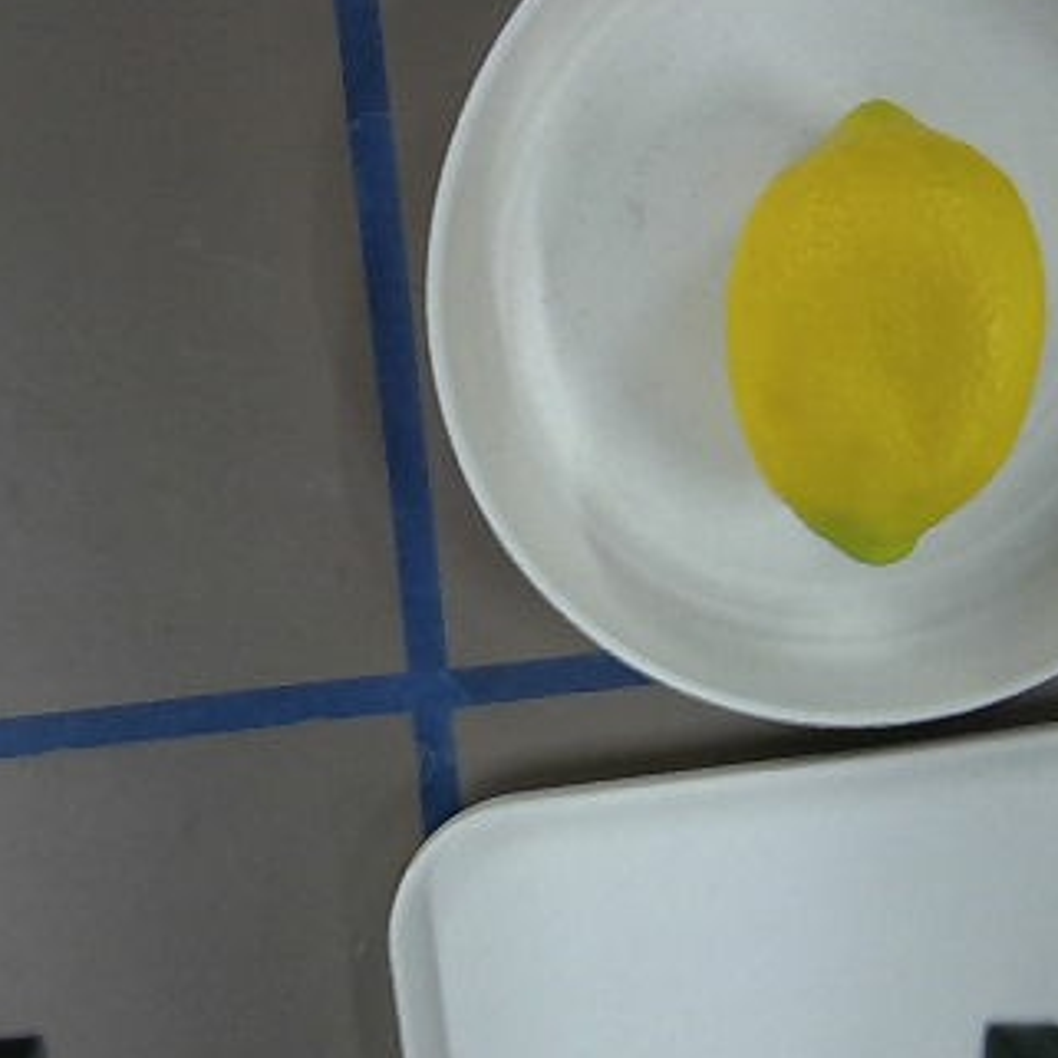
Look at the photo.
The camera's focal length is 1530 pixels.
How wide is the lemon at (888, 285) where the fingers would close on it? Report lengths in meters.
0.07 meters

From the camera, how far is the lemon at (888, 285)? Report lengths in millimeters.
297 millimeters

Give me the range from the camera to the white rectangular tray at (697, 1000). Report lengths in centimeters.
39 centimeters

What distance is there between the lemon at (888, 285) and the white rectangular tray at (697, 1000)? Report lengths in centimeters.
19 centimeters

